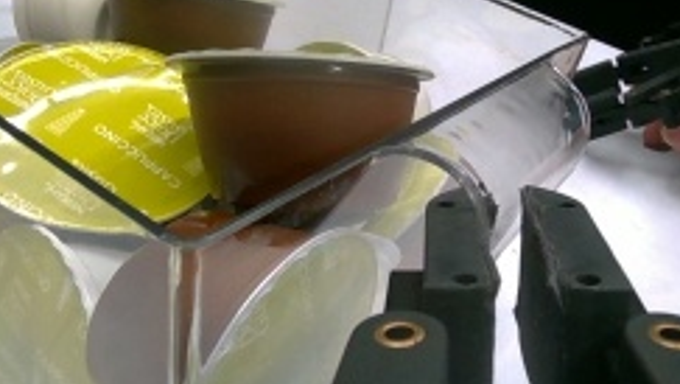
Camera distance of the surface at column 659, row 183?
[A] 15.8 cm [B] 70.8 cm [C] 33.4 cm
C

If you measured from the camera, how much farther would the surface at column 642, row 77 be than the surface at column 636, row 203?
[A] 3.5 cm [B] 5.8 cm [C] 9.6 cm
B

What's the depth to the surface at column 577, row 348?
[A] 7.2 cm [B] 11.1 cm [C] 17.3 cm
A

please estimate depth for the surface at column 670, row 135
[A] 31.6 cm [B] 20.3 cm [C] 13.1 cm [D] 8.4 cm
A

